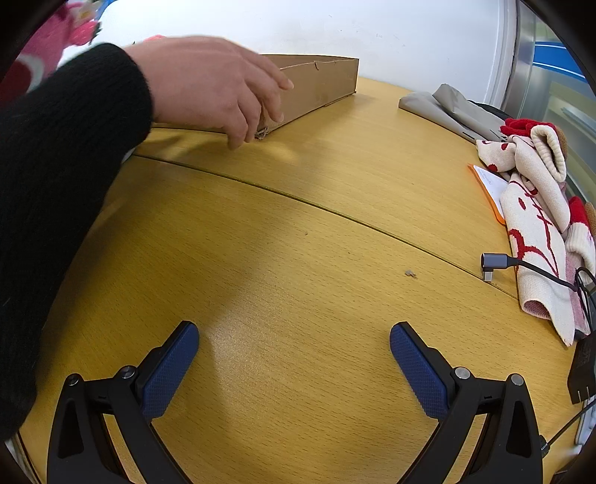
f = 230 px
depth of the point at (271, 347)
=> Looking through the camera, the point at (271, 347) is about 11.5 cm away.
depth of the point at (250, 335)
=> Looking through the camera, the point at (250, 335) is about 11.9 cm away.
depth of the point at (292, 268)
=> Looking through the camera, the point at (292, 268) is about 14.5 cm away.
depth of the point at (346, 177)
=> Looking through the camera, the point at (346, 177) is about 20.3 cm away.
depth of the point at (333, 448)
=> Looking through the camera, the point at (333, 448) is about 8.2 cm away.
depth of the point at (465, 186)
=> Looking through the camera, the point at (465, 186) is about 20.9 cm away.
